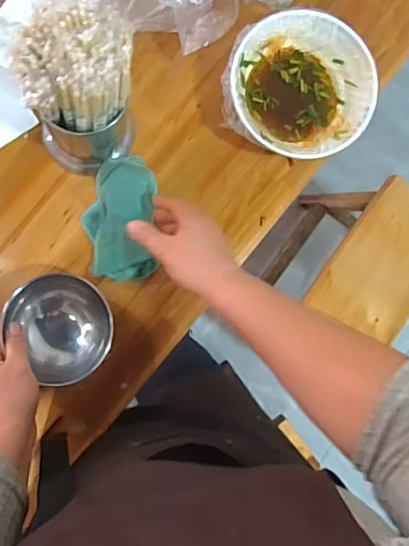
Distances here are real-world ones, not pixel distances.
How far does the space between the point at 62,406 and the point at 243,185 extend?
15.06 inches

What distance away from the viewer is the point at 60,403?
638 mm

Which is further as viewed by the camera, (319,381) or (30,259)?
(30,259)

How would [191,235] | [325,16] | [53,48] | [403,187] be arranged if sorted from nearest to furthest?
1. [53,48]
2. [191,235]
3. [325,16]
4. [403,187]

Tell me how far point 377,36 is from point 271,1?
17.1 cm

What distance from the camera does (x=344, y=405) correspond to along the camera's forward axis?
41.3cm

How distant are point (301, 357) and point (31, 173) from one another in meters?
0.413

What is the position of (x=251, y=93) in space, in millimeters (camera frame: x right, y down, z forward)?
(61, -240, 643)

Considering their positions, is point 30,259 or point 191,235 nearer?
point 191,235

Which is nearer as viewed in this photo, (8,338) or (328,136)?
(8,338)

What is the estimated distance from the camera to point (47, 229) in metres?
0.629

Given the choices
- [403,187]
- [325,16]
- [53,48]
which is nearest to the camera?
[53,48]

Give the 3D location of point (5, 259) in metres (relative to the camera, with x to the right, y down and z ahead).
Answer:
(-0.262, -0.018, 0.620)

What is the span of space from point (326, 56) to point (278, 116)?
10.9 cm

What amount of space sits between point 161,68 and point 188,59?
0.130 feet

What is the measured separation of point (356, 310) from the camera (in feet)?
3.390

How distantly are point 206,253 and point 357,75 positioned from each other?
0.333 meters

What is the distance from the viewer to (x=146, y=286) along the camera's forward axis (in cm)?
65.6

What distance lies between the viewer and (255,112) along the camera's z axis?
64.4cm

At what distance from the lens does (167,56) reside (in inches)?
25.60

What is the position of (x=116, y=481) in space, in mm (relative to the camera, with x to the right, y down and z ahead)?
(-71, 162, 393)

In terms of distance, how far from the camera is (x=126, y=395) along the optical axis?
65.9 cm

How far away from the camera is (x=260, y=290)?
482 millimetres
